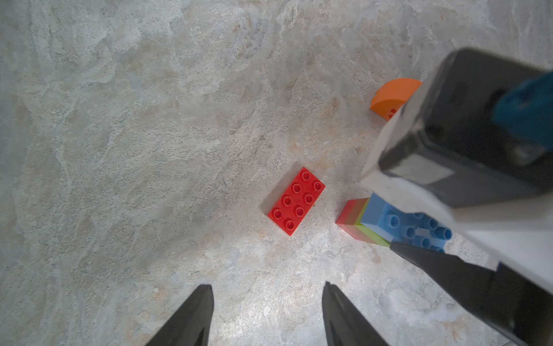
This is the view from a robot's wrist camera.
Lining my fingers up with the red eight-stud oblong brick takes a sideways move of 24 mm to the right.
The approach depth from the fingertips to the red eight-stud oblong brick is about 103 mm.
